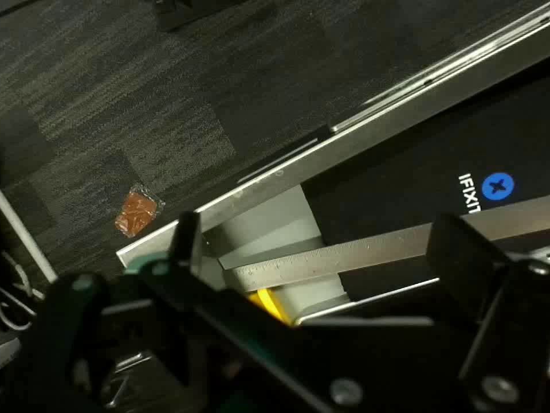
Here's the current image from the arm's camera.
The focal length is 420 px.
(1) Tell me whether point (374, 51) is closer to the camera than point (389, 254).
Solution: Nope
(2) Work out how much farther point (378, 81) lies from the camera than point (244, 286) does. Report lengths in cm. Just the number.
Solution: 70.7
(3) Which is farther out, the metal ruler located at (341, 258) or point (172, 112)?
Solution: point (172, 112)
